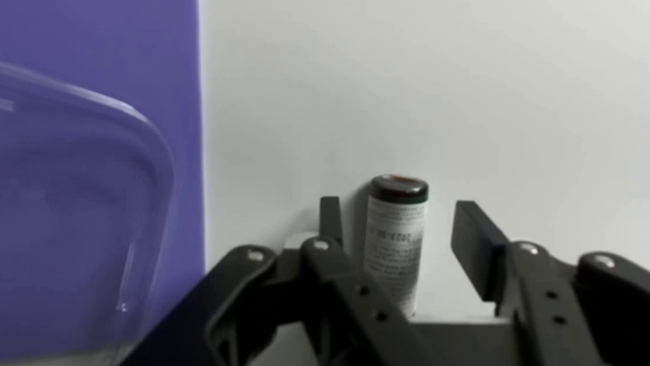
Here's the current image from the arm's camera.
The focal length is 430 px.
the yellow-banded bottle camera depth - Not visible.
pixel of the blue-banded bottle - Not in frame.
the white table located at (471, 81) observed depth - 0.190 metres.
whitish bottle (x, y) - (395, 238)
